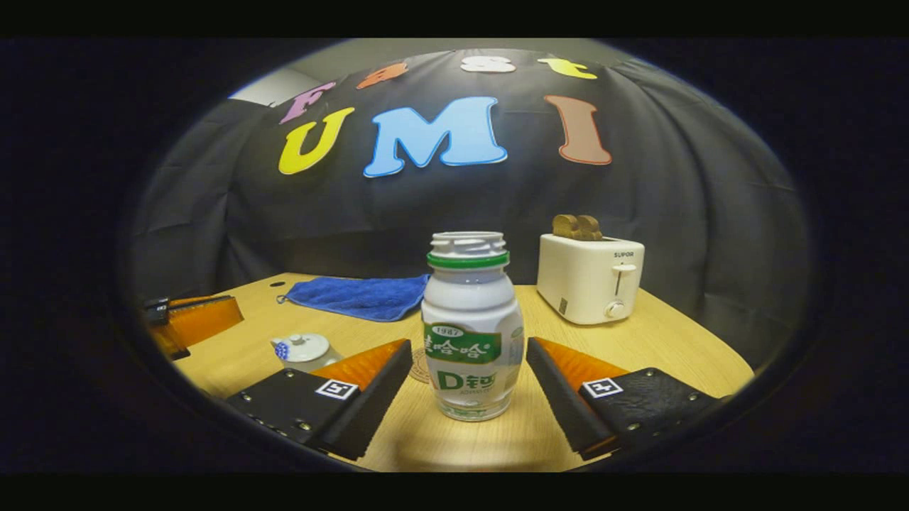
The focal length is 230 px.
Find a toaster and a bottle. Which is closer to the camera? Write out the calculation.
Toaster: at (588, 277), depth ~ 26.5 cm
Bottle: at (469, 307), depth ~ 11.4 cm
Compare the depths: 11.4 < 26.5
Answer: bottle
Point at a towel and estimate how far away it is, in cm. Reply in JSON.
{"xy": [373, 299], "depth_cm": 41.9}
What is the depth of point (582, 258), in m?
0.27
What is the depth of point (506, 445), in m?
0.12
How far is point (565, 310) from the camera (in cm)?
31.3
